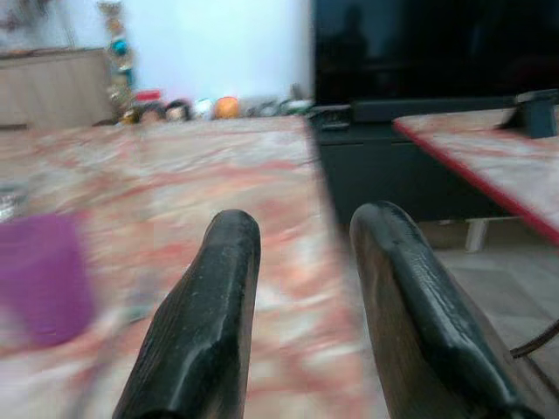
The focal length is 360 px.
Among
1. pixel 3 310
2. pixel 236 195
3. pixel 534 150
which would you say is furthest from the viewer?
pixel 534 150

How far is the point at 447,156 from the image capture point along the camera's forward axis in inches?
22.21

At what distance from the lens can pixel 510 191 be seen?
43.9cm

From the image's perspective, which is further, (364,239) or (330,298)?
(330,298)

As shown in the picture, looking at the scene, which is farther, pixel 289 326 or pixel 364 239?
pixel 289 326

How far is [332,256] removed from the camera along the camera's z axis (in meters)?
0.342

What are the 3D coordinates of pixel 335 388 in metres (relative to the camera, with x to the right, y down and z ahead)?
(0.033, 0.111, 0.219)

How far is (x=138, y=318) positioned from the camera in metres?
0.282

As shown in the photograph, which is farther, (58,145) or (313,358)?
(58,145)

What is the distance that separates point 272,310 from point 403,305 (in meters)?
0.230

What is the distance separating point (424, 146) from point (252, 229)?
63.6 cm

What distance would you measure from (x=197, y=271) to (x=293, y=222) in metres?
0.337

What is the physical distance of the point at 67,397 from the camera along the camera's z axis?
0.732ft

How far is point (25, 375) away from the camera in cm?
24.0

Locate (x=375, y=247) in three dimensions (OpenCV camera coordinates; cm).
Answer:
(2.1, 0.9, 8.2)

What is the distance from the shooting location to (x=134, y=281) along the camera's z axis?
324 mm

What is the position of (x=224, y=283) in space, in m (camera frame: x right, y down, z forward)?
(-0.011, 0.014, 0.065)

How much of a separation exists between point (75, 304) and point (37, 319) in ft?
0.082

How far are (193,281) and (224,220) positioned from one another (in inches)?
1.17

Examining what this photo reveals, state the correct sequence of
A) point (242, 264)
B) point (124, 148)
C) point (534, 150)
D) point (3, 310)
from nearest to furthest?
point (242, 264) < point (3, 310) < point (534, 150) < point (124, 148)

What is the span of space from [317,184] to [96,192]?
0.322 m

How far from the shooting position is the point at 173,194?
0.497m

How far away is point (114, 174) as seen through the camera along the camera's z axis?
584 millimetres
